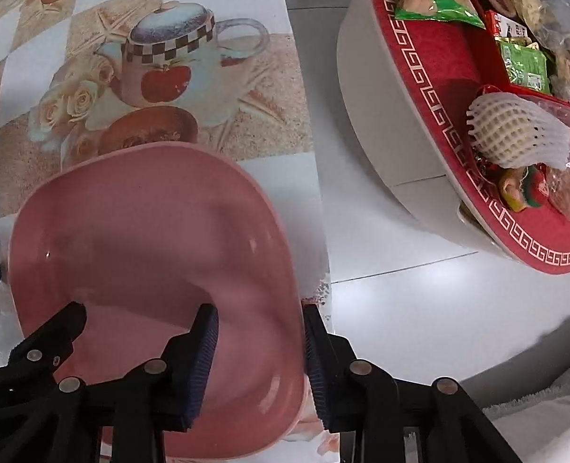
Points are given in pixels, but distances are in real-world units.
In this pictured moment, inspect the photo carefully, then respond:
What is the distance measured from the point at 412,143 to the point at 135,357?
40.5cm

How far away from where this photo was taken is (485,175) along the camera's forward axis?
0.991 ft

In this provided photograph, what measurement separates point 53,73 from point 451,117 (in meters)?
0.405

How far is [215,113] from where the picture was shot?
0.387 feet

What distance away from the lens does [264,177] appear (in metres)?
0.119

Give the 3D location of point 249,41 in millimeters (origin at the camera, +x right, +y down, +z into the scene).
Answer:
(-15, -91, 117)

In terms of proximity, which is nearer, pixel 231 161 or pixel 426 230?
pixel 231 161

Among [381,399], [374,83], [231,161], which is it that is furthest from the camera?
[374,83]

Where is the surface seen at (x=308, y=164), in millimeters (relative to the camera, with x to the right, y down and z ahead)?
(10, -28, 120)

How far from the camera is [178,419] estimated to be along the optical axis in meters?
0.060

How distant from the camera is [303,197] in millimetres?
120

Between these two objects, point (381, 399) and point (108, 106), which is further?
point (108, 106)

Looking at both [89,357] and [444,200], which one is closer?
[89,357]

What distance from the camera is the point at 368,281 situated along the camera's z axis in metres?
0.664

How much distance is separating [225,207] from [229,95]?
5.1cm

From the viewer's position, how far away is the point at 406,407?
0.217 ft

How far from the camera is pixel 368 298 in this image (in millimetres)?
667

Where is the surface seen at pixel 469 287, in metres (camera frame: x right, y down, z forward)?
(0.512, 0.148, 0.677)

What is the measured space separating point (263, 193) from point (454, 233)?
0.493 meters

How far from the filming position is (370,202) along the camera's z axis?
645 millimetres

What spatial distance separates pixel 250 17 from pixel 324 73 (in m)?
0.570

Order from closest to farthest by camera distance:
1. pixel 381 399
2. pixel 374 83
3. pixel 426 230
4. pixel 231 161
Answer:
pixel 381 399
pixel 231 161
pixel 374 83
pixel 426 230

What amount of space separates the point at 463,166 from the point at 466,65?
6.43 inches
